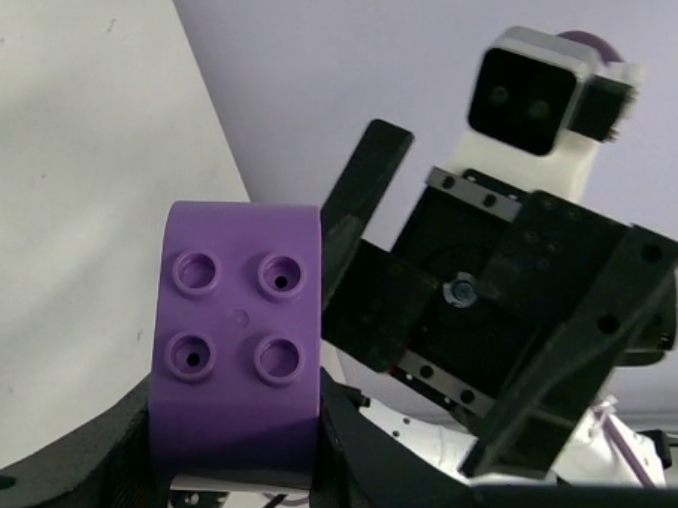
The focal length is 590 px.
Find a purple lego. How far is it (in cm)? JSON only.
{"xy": [239, 335], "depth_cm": 11.0}
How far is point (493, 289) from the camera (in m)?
0.242
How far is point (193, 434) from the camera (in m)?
0.108
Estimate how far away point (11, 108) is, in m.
0.424
